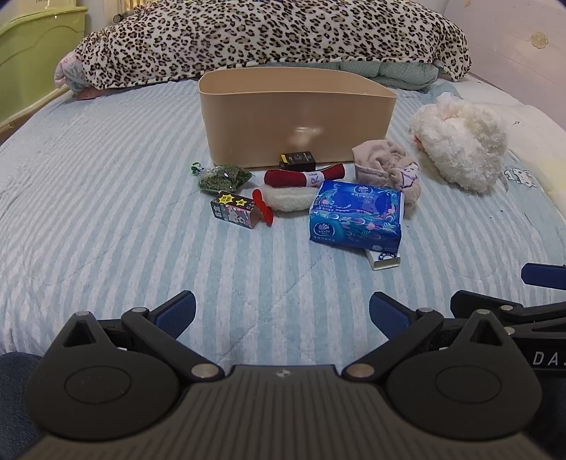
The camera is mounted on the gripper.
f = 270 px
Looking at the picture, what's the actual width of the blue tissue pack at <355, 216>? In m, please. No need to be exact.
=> roughly 0.09 m
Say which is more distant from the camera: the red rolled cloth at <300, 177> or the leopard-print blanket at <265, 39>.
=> the leopard-print blanket
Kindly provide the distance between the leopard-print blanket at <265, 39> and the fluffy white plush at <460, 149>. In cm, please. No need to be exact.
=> roughly 64 cm
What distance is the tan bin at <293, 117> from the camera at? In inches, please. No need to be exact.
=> roughly 12 in
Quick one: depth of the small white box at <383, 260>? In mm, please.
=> roughly 250 mm
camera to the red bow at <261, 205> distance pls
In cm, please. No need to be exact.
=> roughly 28 cm
